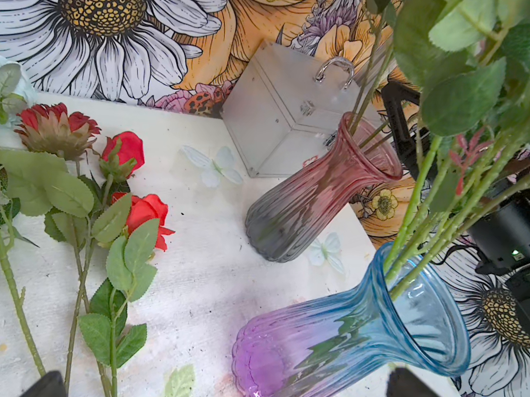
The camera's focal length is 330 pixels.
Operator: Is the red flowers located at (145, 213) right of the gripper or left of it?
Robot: Left.
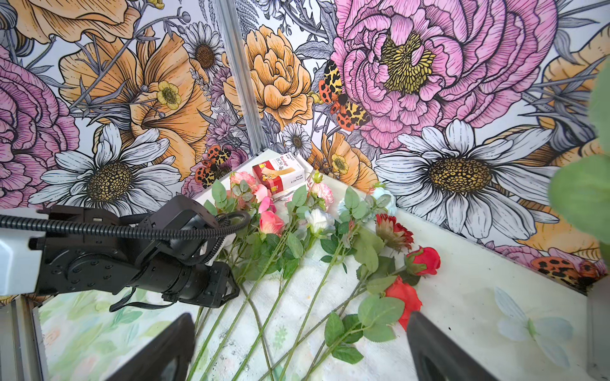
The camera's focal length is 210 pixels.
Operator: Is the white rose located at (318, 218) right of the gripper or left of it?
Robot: Right.
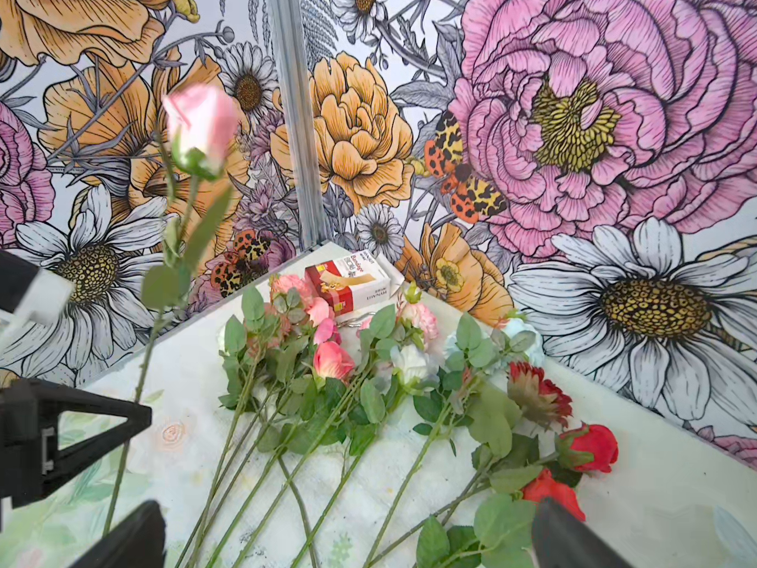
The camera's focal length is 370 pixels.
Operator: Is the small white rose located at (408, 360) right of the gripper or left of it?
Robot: Right.
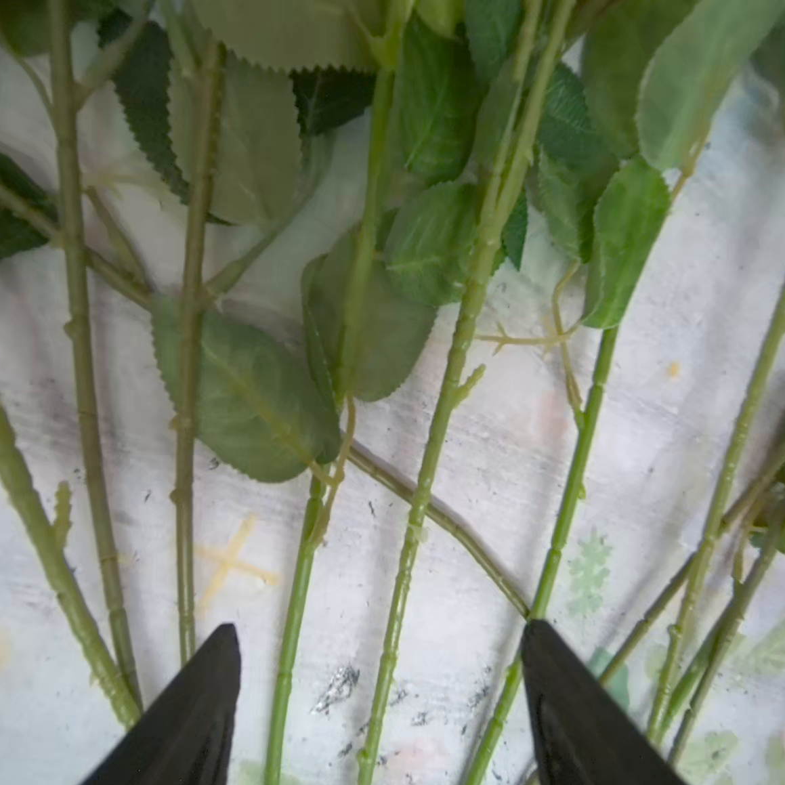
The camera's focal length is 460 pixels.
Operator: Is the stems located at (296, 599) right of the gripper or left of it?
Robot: Left.
